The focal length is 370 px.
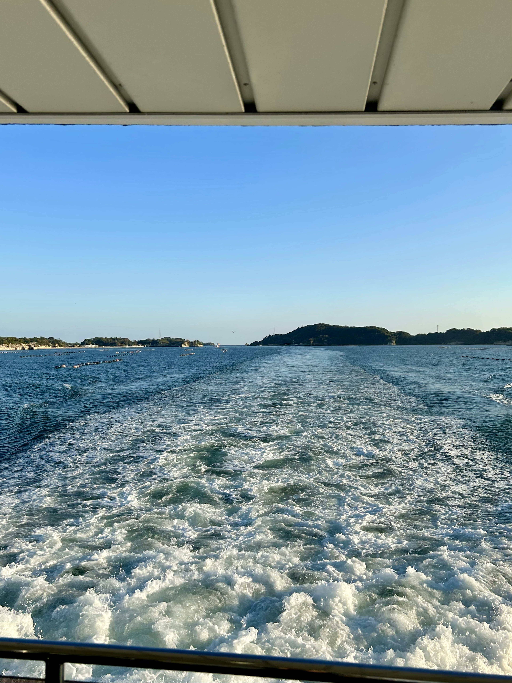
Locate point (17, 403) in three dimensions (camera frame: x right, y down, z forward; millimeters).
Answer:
(-15098, 3957, 23484)

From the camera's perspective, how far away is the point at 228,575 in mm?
4957

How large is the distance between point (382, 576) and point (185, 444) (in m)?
7.81

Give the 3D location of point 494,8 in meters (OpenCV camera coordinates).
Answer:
(0.93, -1.29, 1.44)

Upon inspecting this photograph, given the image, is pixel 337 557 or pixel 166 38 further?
pixel 337 557

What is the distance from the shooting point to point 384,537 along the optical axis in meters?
5.99

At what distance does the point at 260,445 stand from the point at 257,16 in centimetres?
1080

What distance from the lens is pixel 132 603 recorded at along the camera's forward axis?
4.43 m

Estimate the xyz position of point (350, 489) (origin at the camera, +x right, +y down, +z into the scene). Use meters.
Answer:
(2.04, 3.20, 8.02)

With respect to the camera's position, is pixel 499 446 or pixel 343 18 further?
pixel 499 446

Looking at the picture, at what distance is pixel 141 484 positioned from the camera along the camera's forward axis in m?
8.50

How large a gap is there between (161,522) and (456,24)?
725 cm

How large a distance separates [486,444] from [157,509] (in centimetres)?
1084

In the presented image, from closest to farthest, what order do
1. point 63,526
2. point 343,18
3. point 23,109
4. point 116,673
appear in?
point 343,18, point 23,109, point 116,673, point 63,526

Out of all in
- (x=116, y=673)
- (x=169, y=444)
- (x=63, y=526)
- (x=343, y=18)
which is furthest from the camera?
(x=169, y=444)

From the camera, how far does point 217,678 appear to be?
353cm

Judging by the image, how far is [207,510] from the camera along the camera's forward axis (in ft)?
23.3

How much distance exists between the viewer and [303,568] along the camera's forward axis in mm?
5066

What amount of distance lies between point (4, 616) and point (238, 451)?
6989mm

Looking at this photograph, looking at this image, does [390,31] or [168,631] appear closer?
[390,31]

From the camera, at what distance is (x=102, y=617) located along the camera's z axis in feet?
13.8

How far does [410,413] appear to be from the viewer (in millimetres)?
16750

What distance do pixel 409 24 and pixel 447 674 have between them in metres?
2.19
